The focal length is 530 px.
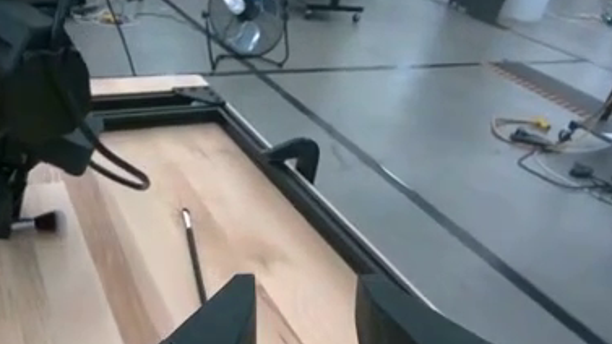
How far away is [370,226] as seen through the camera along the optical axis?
2.166 metres

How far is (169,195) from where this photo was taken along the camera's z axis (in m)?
0.556

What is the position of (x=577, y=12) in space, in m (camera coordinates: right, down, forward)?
(2.730, -1.613, 5.694)

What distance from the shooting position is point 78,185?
537 mm

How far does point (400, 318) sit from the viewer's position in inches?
3.25

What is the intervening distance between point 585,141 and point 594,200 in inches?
27.97

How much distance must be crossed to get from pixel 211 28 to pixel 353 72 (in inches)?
40.00

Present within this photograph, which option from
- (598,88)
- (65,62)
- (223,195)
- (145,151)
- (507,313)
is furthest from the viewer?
(598,88)

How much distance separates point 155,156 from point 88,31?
3.206 metres

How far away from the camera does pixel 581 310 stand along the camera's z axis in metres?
1.945

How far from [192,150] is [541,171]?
2648 millimetres

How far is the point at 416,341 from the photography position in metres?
0.075

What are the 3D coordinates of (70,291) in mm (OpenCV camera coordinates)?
(-192, 97, 409)

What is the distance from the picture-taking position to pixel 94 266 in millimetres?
439

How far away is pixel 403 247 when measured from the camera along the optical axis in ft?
6.840

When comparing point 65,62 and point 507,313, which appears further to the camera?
point 507,313

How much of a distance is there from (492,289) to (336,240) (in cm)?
160.5

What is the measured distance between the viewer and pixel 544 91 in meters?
4.068

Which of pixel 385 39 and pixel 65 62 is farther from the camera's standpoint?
pixel 385 39

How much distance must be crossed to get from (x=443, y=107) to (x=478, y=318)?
1924 mm

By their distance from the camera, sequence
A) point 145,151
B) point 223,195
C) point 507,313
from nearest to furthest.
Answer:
point 223,195 < point 145,151 < point 507,313

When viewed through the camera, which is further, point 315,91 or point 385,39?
point 385,39

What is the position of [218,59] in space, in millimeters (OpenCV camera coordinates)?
(-588, -746, 3505)
